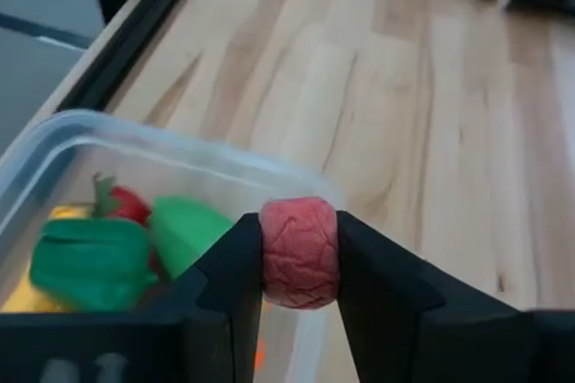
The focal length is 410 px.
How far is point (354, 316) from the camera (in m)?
0.09
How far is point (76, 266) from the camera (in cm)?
18.3
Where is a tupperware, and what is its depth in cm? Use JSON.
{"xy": [38, 201], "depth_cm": 22.3}
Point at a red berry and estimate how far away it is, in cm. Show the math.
Position in the image: (300, 252)
Edges: (297, 199), (302, 309)
Size in pixels = √((302 - 297)² + (309 - 199)²) = 110 px
Physical size ≈ 2.6 cm
Distance = focal length × physical size / size in pixels = 410 × 2.6 / 110 = 9.7 cm
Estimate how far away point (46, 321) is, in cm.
3.5
